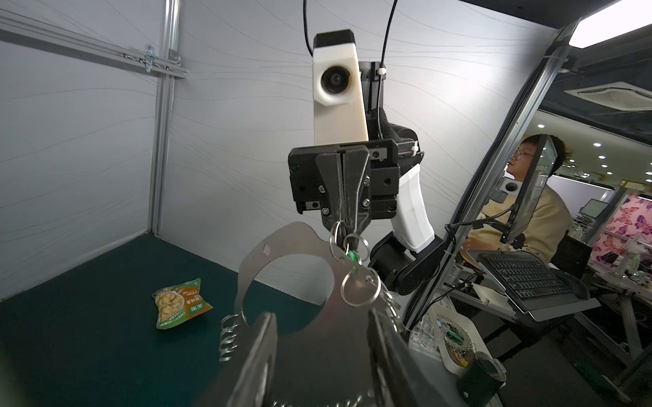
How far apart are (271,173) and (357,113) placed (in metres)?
0.61

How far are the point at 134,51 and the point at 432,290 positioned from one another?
1.07 metres

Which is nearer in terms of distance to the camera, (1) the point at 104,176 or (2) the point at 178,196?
(1) the point at 104,176

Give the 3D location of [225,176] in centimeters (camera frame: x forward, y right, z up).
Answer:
(81.4, -34.4, 6.6)

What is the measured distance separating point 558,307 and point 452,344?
0.36 m

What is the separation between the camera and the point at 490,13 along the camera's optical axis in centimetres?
54.7

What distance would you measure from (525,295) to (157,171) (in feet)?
3.83

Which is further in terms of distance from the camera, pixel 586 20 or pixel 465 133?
pixel 465 133

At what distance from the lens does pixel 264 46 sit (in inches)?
27.23

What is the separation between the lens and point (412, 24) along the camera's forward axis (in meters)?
0.59

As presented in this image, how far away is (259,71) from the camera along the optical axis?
710 millimetres

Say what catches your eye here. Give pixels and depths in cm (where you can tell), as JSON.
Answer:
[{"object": "key ring", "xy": [338, 242]}, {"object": "green-orange snack packet", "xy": [181, 303], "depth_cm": 63.0}]

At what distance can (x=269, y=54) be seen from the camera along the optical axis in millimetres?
693

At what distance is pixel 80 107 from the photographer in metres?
0.57

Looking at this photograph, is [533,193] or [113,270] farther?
[113,270]

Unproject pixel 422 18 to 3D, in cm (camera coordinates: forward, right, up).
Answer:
(58.0, 25.6, 42.4)

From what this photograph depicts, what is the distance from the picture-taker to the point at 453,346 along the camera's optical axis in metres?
0.80

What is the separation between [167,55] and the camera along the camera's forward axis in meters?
0.73
